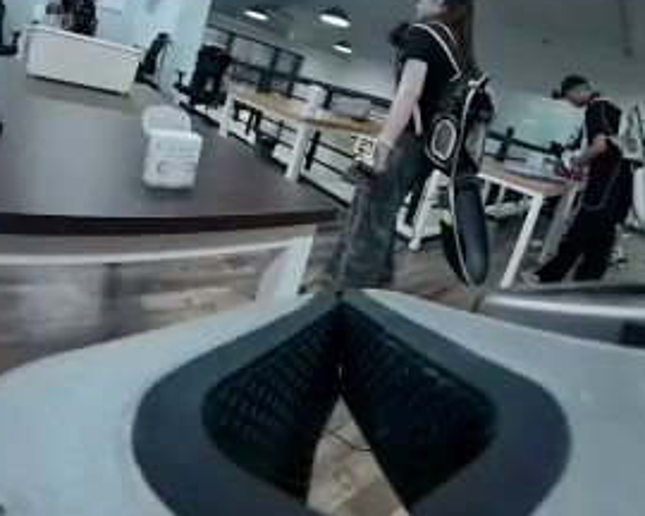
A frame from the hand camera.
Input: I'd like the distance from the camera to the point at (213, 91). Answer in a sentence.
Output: The distance from the camera to the point at (213, 91) is 4238 mm.
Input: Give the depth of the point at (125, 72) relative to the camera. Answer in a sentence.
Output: From the lens, the point at (125, 72) is about 945 mm away.
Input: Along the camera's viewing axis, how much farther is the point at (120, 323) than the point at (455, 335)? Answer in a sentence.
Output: Depth-wise, the point at (120, 323) exceeds the point at (455, 335) by 1196 mm.
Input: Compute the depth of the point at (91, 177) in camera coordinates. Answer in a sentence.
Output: From where the picture was taken, the point at (91, 177) is about 432 mm away.
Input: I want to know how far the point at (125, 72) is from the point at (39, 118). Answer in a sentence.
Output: The point at (125, 72) and the point at (39, 118) sit about 514 mm from each other.
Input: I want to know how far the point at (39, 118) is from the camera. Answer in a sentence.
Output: The point at (39, 118) lies at roughly 549 mm from the camera.
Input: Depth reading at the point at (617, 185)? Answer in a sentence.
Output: The estimated depth of the point at (617, 185) from the camera is 2186 mm.
